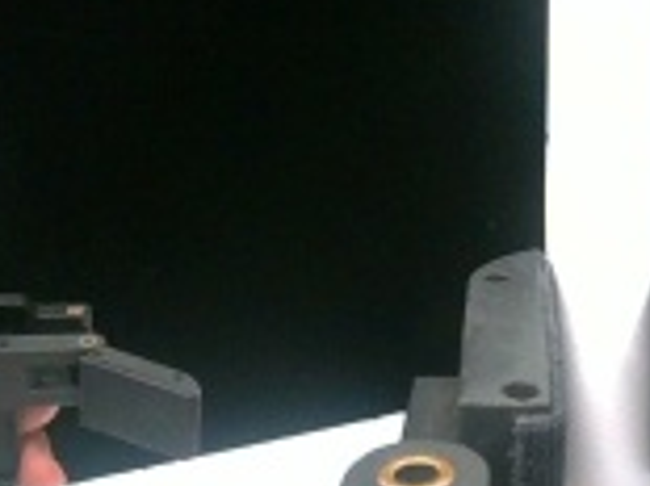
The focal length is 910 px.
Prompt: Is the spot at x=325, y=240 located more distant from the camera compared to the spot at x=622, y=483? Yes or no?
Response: Yes.

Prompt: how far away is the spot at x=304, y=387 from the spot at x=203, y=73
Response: 16.1 in.

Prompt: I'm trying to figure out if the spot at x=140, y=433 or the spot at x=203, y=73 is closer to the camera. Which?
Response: The spot at x=140, y=433.

